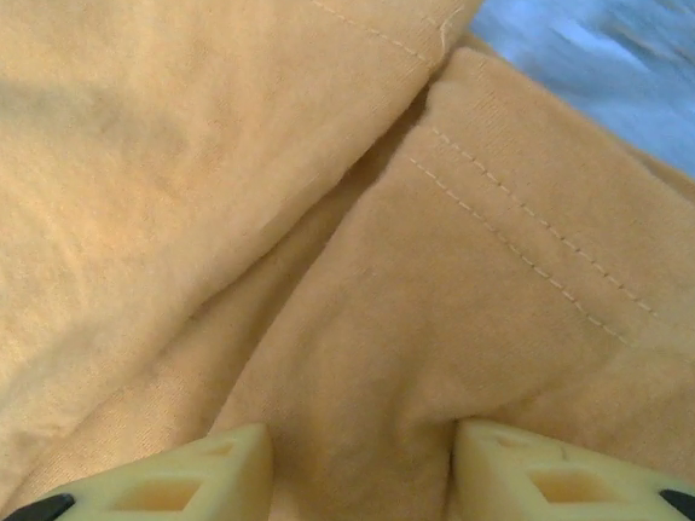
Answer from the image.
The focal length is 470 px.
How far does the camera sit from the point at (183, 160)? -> Around 0.106 m
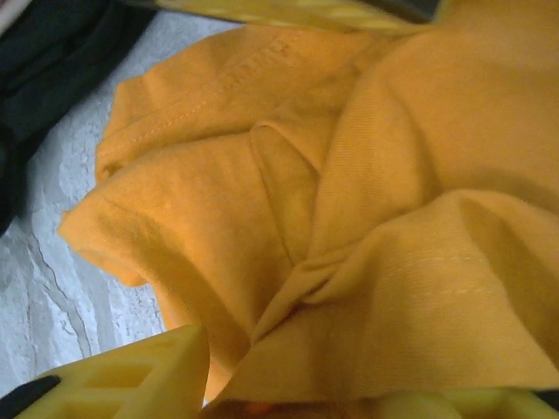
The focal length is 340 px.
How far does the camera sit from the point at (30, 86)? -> Around 0.148 m
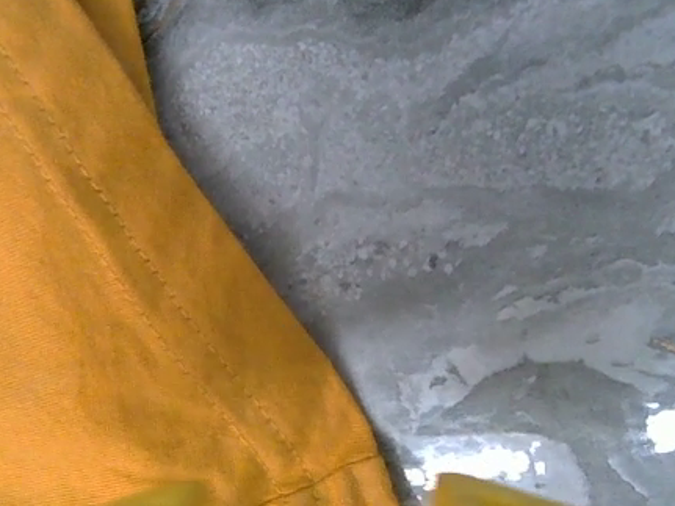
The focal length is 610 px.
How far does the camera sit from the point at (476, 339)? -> Around 0.110 m
